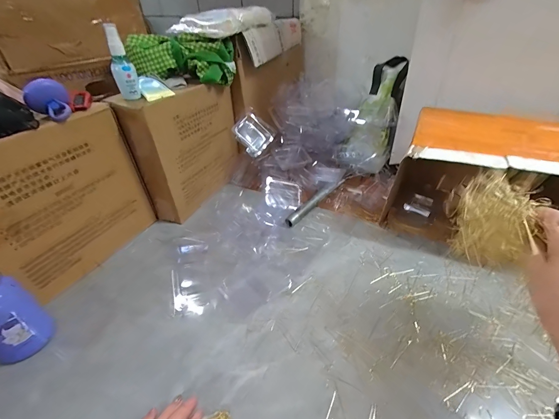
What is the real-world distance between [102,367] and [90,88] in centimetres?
62.6

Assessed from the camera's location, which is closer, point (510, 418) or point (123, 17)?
point (510, 418)

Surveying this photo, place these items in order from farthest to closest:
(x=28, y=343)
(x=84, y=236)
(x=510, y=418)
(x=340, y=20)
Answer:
(x=340, y=20) → (x=84, y=236) → (x=28, y=343) → (x=510, y=418)

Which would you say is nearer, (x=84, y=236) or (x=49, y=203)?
(x=49, y=203)

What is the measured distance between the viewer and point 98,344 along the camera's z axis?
45.5 centimetres

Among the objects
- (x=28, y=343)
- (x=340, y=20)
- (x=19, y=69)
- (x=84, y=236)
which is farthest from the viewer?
(x=340, y=20)

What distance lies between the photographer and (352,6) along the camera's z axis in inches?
32.38

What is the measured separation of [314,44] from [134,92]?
0.62 meters

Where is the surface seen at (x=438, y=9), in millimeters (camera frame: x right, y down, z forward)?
(365, -455, 633)

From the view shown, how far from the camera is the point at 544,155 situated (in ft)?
1.62

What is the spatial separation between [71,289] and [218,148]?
1.457ft

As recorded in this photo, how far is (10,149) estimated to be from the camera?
1.421ft

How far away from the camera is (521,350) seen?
39.7cm

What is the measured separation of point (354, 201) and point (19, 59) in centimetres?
79.1

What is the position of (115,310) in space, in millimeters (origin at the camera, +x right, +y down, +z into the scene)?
(-286, 178, 510)

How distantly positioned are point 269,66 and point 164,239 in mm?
538

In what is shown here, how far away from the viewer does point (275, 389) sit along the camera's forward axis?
0.38 m

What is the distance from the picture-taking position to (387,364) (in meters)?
0.40

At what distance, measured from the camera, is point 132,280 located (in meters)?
0.56

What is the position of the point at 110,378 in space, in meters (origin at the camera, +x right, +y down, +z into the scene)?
(-0.240, 0.242, 0.415)

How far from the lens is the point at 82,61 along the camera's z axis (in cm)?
69.6

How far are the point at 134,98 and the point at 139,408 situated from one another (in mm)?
528
